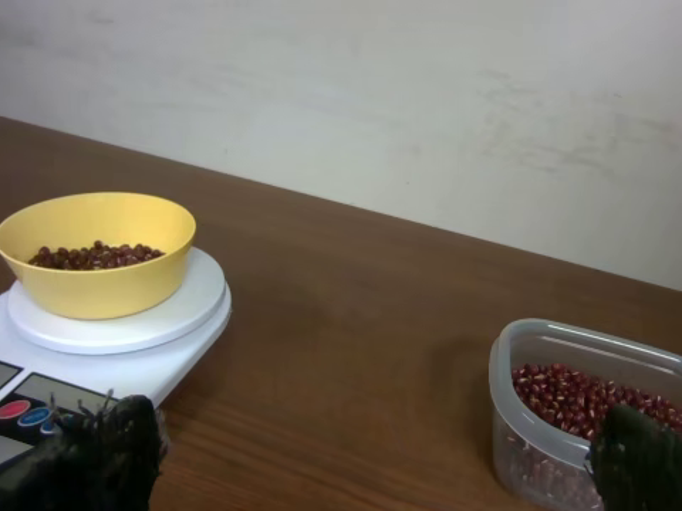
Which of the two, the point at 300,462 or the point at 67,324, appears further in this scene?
the point at 67,324

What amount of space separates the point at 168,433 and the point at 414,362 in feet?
0.62

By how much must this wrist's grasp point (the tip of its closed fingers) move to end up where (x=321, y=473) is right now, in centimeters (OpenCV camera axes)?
(-1.9, 9.7, 18.6)

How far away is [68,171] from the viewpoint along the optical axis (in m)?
0.62

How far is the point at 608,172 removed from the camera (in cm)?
52.9

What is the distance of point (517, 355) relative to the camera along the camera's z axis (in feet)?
1.02

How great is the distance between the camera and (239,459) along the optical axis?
0.931 ft

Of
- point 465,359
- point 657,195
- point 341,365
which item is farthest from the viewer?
point 657,195

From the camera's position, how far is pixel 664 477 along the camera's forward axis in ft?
0.23

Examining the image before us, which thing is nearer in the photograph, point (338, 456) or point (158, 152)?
point (338, 456)

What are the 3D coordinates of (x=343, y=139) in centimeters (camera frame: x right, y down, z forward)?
(0.4, -15.3, 61.3)

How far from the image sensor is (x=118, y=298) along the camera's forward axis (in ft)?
1.00

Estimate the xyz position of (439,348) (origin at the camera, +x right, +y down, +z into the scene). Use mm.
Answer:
(87, 82, 400)

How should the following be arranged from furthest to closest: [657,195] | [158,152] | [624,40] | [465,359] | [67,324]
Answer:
[158,152]
[657,195]
[624,40]
[465,359]
[67,324]

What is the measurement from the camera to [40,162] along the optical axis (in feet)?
2.07

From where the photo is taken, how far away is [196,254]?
40.3 centimetres

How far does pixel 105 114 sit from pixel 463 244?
551 mm

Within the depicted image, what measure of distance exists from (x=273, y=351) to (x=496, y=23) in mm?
427

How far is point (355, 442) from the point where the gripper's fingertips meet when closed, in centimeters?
22.6

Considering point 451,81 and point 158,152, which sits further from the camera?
point 158,152

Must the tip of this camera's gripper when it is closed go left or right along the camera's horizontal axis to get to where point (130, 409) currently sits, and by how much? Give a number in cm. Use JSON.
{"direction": "left", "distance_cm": 4.8}

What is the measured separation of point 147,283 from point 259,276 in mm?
158

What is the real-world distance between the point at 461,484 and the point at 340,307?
196 mm

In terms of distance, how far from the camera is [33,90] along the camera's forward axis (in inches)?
28.52

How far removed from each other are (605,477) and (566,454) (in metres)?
0.16

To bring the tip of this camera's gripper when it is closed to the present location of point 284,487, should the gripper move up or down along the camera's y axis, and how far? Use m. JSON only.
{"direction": "down", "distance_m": 0.100}

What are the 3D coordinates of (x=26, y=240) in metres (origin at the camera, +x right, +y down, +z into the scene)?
(-0.215, -0.010, 0.335)
